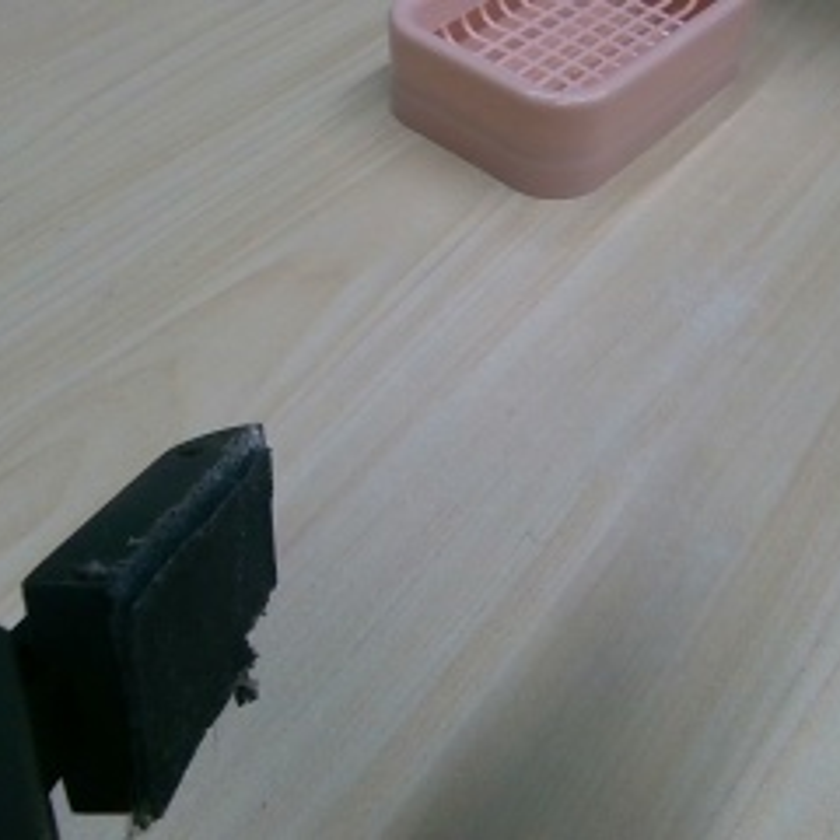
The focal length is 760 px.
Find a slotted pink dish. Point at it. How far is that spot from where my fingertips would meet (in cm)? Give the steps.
Where the fingertips would meet: at (562, 470), depth ≈ 11.4 cm
Slotted pink dish: at (526, 103), depth ≈ 22.7 cm
Ahead = object depth − fingertip depth = 22.7 − 11.4 = 11.3 cm
Right of the fingertips ≈ -0.1 cm
Down from the fingertips ≈ -10.2 cm
Total distance = √(ahead² + right² + down²) = √(11.3² + (-0.1)² + (-10.2)²) = 15.2 cm
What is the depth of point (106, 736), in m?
0.066
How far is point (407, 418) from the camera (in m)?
0.202
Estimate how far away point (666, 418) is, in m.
0.205
